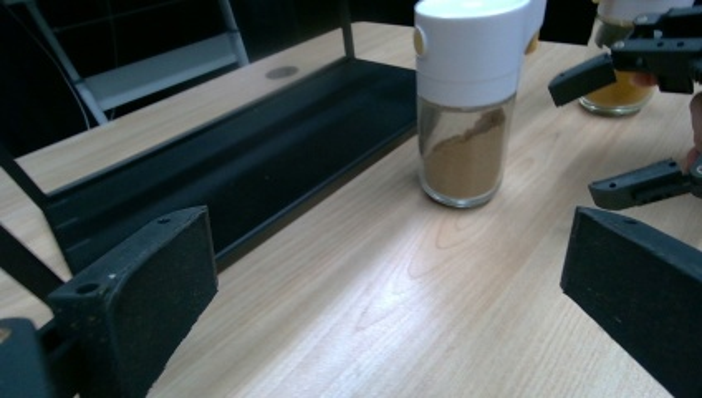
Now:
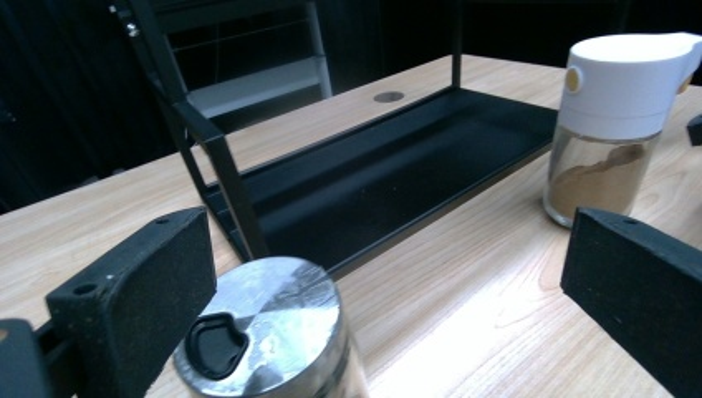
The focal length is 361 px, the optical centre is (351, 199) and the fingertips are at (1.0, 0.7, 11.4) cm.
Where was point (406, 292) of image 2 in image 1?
[266, 299]
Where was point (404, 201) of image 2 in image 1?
[275, 191]
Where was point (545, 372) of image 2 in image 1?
[402, 376]
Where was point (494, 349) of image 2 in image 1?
[351, 356]
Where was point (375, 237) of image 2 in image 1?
[233, 238]
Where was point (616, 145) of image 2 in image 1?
[475, 112]
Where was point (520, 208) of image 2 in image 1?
[400, 186]
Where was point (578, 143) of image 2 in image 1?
[439, 113]
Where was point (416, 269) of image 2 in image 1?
[280, 270]
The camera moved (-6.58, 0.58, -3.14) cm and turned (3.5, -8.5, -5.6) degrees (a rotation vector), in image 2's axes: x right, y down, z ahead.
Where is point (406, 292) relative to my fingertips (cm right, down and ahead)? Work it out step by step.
Same point in image 1: (266, 299)
Lens distortion: small
With the camera's turn undone = (266, 299) rotated by (-3.5, 8.5, 5.6) degrees = (310, 314)
Shift in x = 310 − 406 = -96 px
Pixels from centre = 310 − 351 = -41 px
Depth = (focal length × move right − pixels from centre × move ahead) / shift = (361 × (-6.58) − (-41) × (-3.14)) / (-96) = (-2375.38 − 128.74) / (-96) = -2504.12 / (-96) = 26.1 cm
Right of the camera = (x − centre x) × depth / focal length = (406 − 351) × 26.1 / 361 = 4.0 cm
Down from the camera = (y − centre y) × depth / focal length = (292 − 199) × 26.1 / 361 = 6.7 cm
From the fingertips = (right, down, depth) − fingertips = (4.0, 6.7, 26.1) − (1.0, 0.7, 11.4) = (3.0, 6.0, 14.7) cm
If I closed now, would that point be between the fingertips? no
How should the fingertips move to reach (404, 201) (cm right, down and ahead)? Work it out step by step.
Same point in image 1: (275, 191)
Lens distortion: small
With the camera's turn undone = (275, 191) rotated by (-3.5, 8.5, 5.6) degrees = (330, 208)
Shift in x = 330 − 404 = -74 px
Pixels from centre = 330 − 351 = -21 px
Depth = (focal length × move right − pixels from centre × move ahead) / shift = (361 × (-6.58) − (-21) × (-3.14)) / (-74) = (-2375.38 − 65.94) / (-74) = -2441.32 / (-74) = 33.0 cm
Right of the camera = (x − centre x) × depth / focal length = (404 − 351) × 33.0 / 361 = 4.8 cm
Down from the camera = (y − centre y) × depth / focal length = (201 − 199) × 33.0 / 361 = 0.2 cm
From the fingertips = (right, down, depth) − fingertips = (4.8, 0.2, 33.0) − (1.0, 0.7, 11.4) = (3.8, -0.5, 21.6) cm
If I closed now, would that point be between the fingertips? no
